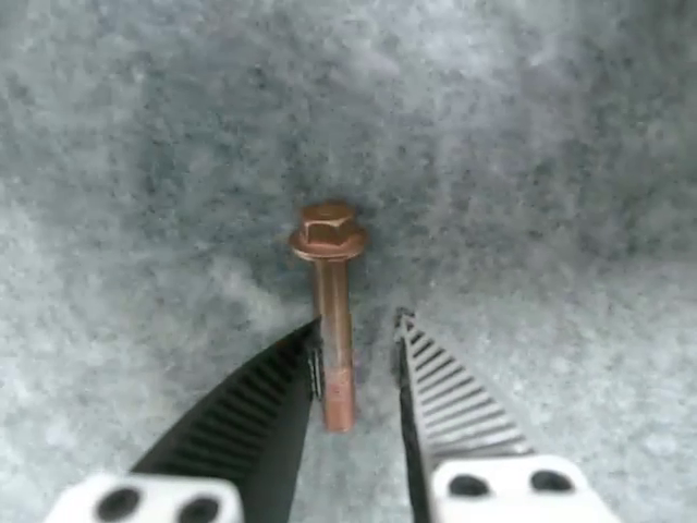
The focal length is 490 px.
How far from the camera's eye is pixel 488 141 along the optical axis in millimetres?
121

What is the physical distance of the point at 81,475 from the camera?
0.182 metres

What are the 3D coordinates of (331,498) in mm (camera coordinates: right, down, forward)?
(-6, 84, 175)

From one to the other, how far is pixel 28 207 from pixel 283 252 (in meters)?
0.073

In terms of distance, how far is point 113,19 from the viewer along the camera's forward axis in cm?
11.6

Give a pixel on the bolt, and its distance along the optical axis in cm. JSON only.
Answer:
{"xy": [333, 328], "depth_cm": 12.7}

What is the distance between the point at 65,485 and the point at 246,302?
11.2cm

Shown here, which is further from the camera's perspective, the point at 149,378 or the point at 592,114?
the point at 149,378

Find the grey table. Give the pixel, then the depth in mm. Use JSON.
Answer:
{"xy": [545, 163], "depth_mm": 122}

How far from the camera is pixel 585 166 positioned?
0.122m

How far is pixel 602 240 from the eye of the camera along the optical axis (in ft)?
0.424

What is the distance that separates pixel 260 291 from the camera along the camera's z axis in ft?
0.471

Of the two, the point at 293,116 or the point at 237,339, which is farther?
the point at 237,339

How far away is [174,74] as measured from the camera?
121mm

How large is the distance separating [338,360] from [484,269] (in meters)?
0.047

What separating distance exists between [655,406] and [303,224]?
119 millimetres

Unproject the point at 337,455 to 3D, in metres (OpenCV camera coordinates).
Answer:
(-0.003, 0.065, 0.167)

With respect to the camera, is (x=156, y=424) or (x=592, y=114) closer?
(x=592, y=114)

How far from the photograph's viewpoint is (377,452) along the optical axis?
165 millimetres
